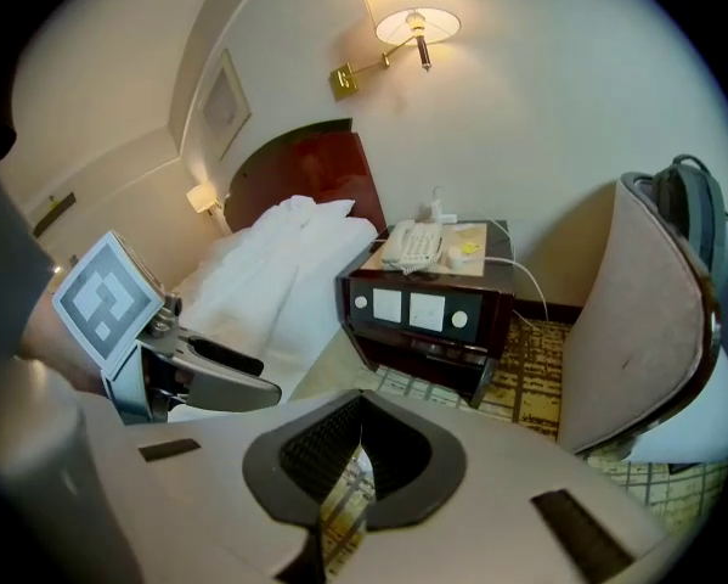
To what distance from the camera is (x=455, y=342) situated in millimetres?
423

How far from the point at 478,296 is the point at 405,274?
0.609 ft

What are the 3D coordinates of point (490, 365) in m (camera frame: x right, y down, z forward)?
(0.312, 0.179, 0.384)

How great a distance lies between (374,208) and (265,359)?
779 mm

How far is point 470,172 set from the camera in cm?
55.3

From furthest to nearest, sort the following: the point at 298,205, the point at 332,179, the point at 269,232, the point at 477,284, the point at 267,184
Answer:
the point at 267,184 > the point at 332,179 > the point at 298,205 > the point at 269,232 > the point at 477,284

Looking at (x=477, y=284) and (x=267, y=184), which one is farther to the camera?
(x=267, y=184)

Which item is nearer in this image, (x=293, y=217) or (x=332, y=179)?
(x=293, y=217)

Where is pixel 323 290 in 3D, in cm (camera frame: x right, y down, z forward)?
(-13.7, -0.6, 61.8)

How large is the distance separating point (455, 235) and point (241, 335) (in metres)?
0.709

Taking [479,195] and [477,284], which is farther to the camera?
[479,195]

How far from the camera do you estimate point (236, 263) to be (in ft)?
1.795

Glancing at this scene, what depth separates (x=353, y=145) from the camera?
68.6cm

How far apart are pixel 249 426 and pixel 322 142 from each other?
1.039 m

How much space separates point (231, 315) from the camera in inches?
15.76

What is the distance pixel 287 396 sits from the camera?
1.703ft

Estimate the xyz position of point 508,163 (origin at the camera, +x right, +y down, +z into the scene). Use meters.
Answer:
(0.498, -0.442, 0.463)

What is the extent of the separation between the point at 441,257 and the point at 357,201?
58.7 centimetres

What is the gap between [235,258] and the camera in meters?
0.563

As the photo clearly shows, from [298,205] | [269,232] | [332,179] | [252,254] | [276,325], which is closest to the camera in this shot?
[276,325]

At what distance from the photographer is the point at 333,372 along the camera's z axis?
0.694m

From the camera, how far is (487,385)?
0.433 meters

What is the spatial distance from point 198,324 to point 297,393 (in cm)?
37.6
